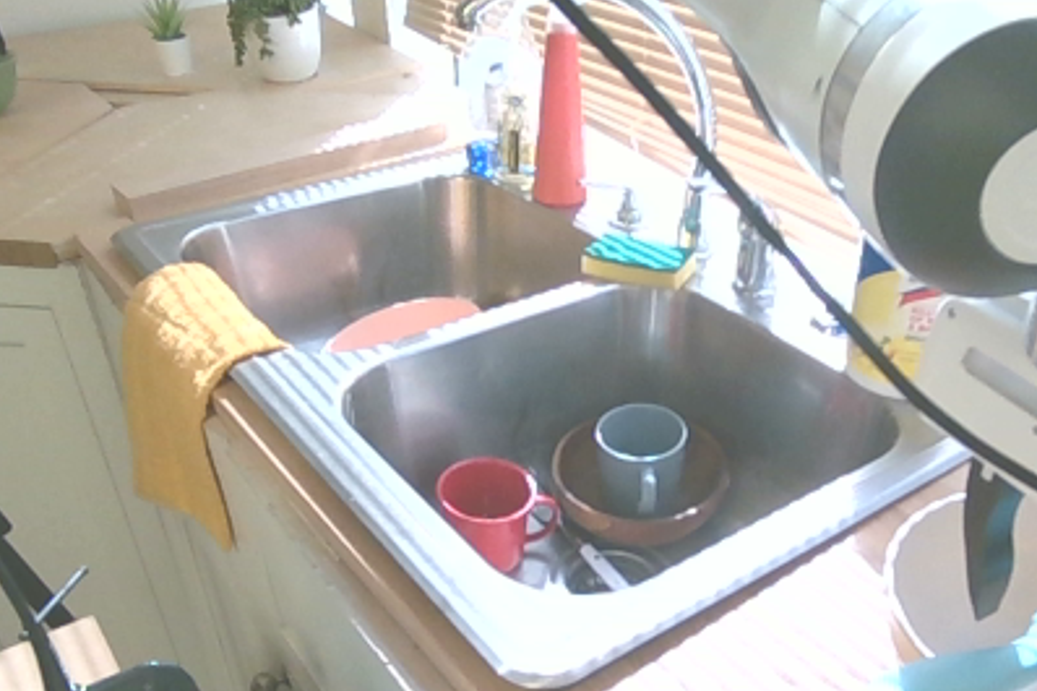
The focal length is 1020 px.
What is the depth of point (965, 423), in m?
0.479
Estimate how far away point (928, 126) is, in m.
0.287
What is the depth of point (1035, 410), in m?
0.438
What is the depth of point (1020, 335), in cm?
43.2
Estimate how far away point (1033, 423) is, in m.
0.441
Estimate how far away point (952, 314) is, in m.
0.464
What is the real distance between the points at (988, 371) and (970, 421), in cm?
2.7
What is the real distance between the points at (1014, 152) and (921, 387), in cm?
22.5
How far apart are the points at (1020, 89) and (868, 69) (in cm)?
5.0
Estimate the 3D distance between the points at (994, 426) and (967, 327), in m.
0.046
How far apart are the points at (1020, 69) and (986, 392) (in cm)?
20.8
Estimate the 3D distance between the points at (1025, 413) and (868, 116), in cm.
19.1
